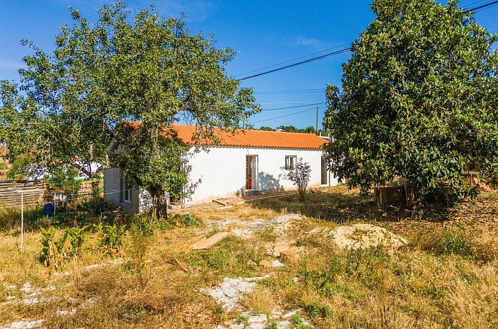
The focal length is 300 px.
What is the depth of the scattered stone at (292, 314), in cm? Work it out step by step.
Edges: (281, 318), (301, 308)
Physical size: about 34.1 cm
Size in pixels = sqrt((301 - 281)^2 + (318 - 308)^2) = 22 px
Depth = focal length * physical size / size in pixels = 300 * 34.1 / 22 = 465.0 cm
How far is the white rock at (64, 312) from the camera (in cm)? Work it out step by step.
Edges: (55, 313), (76, 311)
Physical size: about 32.2 cm
Size in pixels = sqrt((76 - 55)^2 + (313 - 311)^2) = 21 px
Depth = focal length * physical size / size in pixels = 300 * 32.2 / 21 = 460.0 cm
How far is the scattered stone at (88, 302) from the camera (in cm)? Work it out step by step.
Edges: (79, 307), (98, 299)
Physical size: about 35.2 cm
Size in pixels = sqrt((98 - 79)^2 + (307 - 299)^2) = 21 px
Depth = focal length * physical size / size in pixels = 300 * 35.2 / 21 = 502.9 cm
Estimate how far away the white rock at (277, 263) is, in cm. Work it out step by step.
Edges: (271, 265), (284, 265)
Physical size: about 32.0 cm
Size in pixels = 284 - 271 = 13 px
Depth = focal length * physical size / size in pixels = 300 * 32.0 / 13 = 738.5 cm
